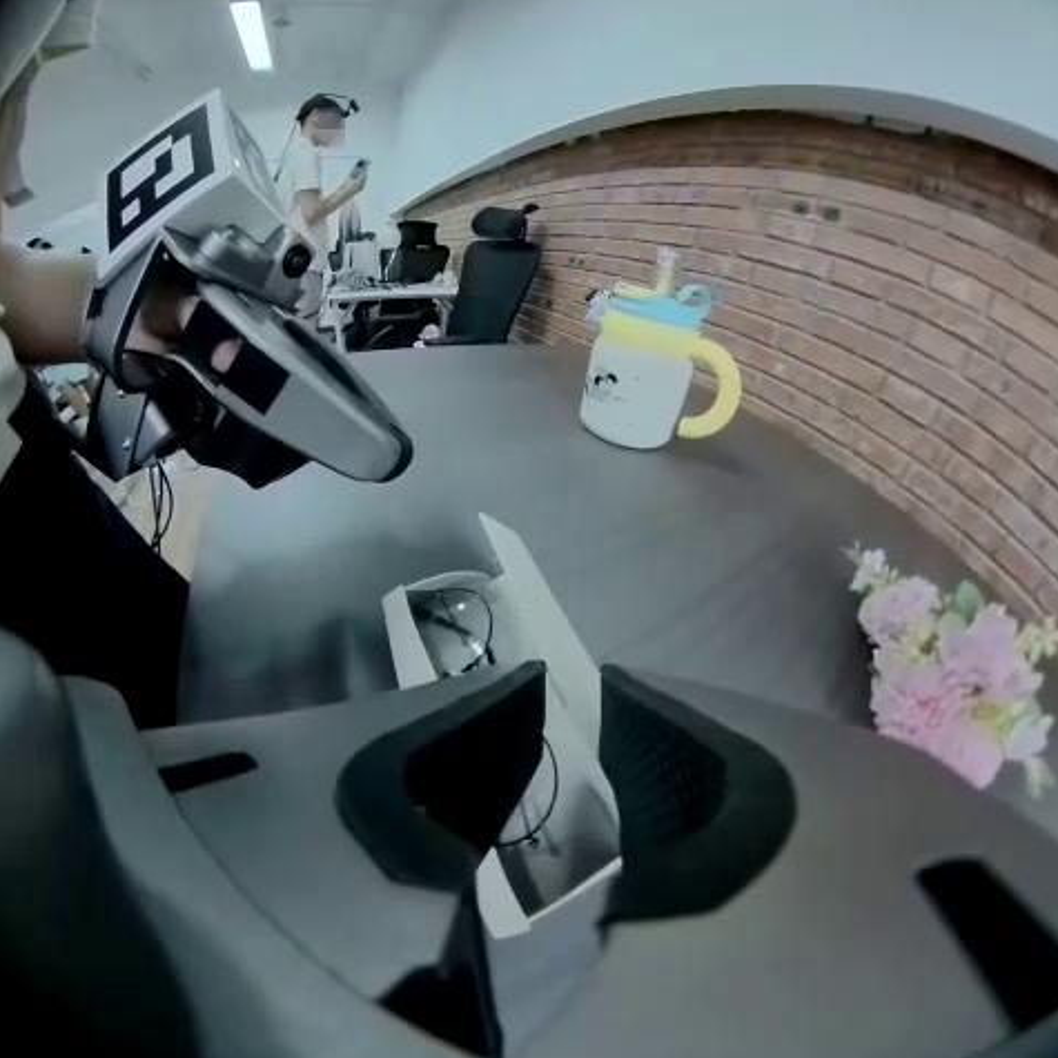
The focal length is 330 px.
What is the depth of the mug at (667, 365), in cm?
34.9
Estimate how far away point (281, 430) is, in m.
0.10
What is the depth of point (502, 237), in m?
1.11
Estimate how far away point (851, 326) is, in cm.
49.5
